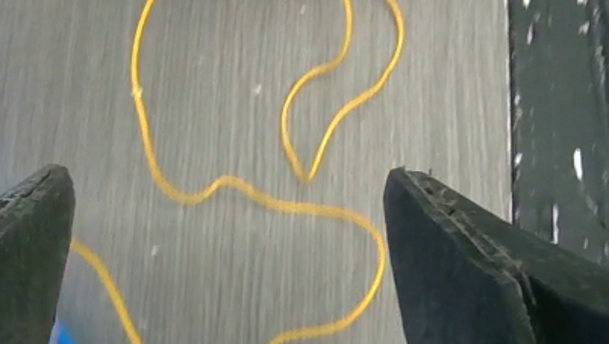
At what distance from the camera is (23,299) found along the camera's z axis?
4.44 inches

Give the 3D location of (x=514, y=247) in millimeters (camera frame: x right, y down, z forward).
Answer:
(31, 11, 101)

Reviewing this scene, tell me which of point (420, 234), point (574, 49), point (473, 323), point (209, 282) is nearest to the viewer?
point (473, 323)

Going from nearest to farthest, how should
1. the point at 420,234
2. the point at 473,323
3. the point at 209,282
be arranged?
the point at 473,323, the point at 420,234, the point at 209,282

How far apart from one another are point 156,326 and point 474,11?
0.744ft

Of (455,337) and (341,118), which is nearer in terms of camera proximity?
(455,337)

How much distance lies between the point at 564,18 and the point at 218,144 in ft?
0.628

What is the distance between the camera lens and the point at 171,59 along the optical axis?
33.5cm

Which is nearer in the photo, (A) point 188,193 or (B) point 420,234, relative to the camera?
(B) point 420,234

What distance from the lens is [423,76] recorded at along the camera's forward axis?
13.35 inches

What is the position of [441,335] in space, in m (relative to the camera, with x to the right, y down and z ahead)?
(0.023, 0.028, 0.117)

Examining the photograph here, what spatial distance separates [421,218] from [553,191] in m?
0.230

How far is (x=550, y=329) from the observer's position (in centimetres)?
7.9

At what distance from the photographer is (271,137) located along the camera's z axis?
13.05 inches

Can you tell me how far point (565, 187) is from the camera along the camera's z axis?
334 mm

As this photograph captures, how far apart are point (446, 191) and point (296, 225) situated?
0.656 feet

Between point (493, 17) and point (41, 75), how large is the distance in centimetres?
23.9

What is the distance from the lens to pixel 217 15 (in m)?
0.339

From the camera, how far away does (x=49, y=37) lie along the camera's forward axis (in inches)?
13.13

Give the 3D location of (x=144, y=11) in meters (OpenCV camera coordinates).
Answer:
(-0.085, -0.086, 0.337)

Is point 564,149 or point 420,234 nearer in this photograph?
point 420,234

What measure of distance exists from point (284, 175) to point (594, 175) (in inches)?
6.02

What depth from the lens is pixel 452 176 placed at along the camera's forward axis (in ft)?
1.091
